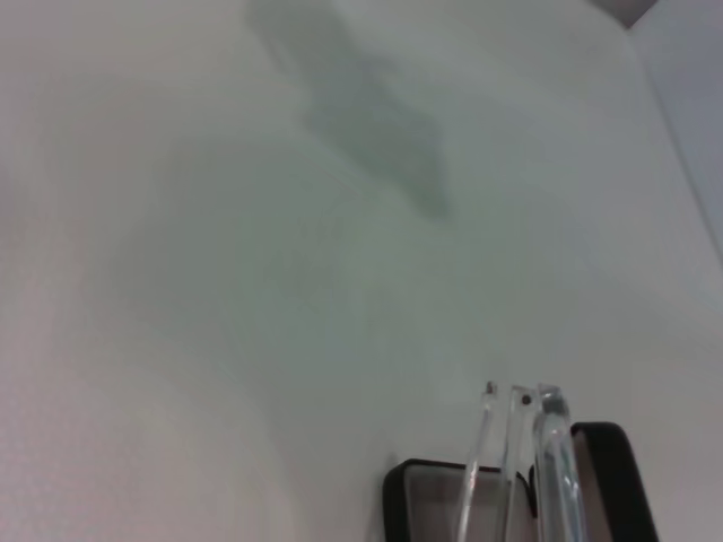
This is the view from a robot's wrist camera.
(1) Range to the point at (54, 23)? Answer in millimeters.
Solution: 301
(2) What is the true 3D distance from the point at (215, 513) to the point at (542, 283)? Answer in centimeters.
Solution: 24.6
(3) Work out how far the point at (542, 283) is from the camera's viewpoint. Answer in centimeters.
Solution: 41.1
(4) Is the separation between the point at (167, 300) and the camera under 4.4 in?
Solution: No
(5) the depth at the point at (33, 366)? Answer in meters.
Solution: 0.229
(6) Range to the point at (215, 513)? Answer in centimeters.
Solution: 23.8
